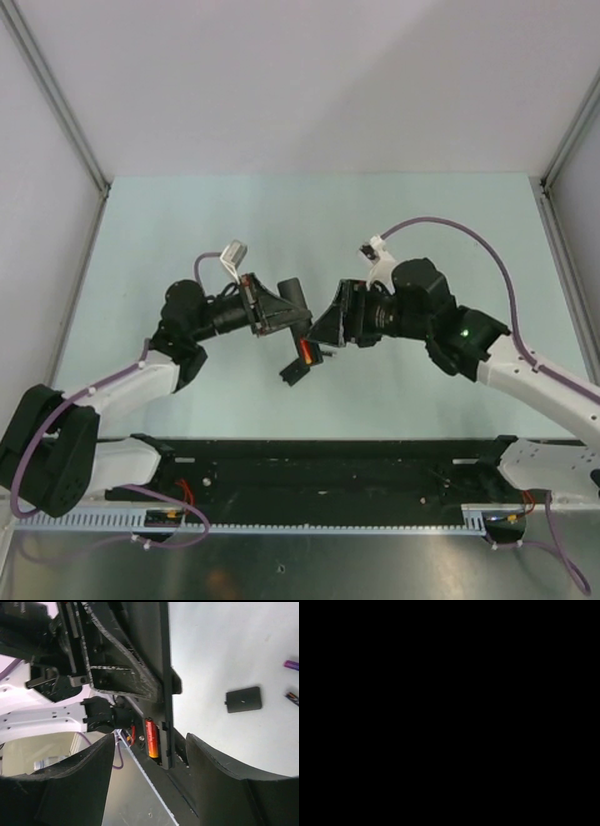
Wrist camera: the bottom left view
In the real world, how long is the cover at (243, 699)?
(1) 5.8 cm
(2) 1.3 cm
(3) 2.7 cm
(4) 0.6 cm
1
how far away is the cover at (243, 699) from the purple battery at (292, 664)
(1) 8.1 cm
(2) 1.7 cm
(3) 2.9 cm
(4) 4.8 cm
1
What's the minimum gripper opening that fits around the cover at (243, 699)?
(1) 3.7 cm
(2) 1.9 cm
1
Report the depth value at the purple battery at (292, 664).
(1) 25.4 cm
(2) 11.7 cm
1
